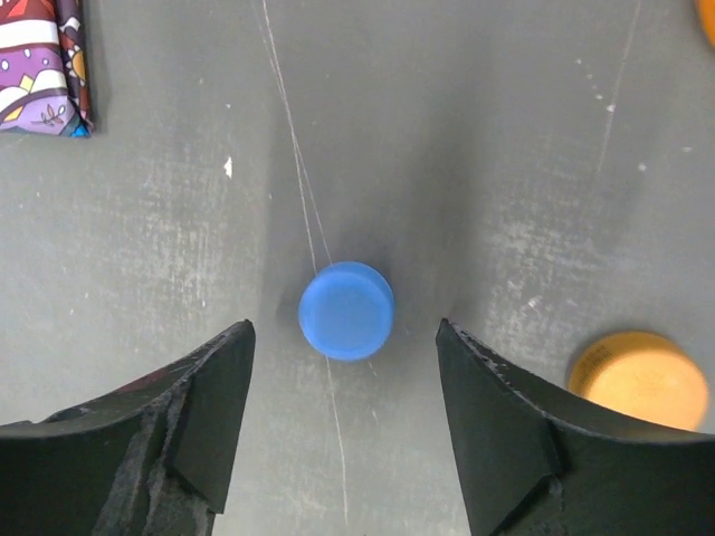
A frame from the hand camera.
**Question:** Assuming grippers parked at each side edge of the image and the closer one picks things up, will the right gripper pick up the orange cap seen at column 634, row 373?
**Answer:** Yes

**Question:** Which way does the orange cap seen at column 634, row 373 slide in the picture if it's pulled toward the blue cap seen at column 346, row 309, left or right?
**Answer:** Left

